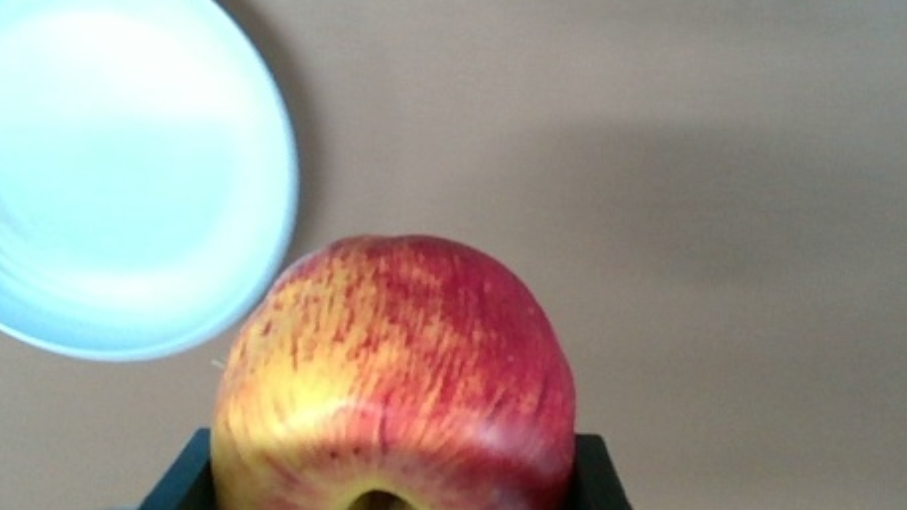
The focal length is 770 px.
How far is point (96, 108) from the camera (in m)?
0.350
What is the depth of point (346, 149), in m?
0.356
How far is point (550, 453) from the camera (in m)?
0.133
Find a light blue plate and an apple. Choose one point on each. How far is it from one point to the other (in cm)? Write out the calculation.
Light blue plate: at (76, 143), depth ≈ 35.8 cm
Apple: at (393, 417), depth ≈ 12.3 cm
Offset in the image plane ≈ 17.6 cm
Depth offset = 35.8 - 12.3 = 23.5 cm
Straight-line distance = √(offset in the image plane² + depth offset²) = √(17.6² + 23.5²) = 29.4 cm
